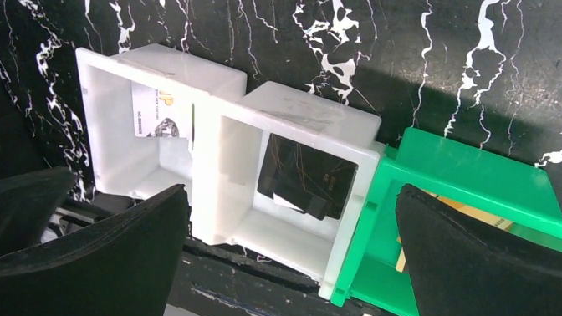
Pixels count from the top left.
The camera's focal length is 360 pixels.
(1) How far is it, along the gripper's heading, from the fingertips to the green bin located at column 458, row 171 in m?
Solution: 0.05 m
(2) The green bin located at column 458, row 171 left of the gripper? (Y/N)
Solution: N
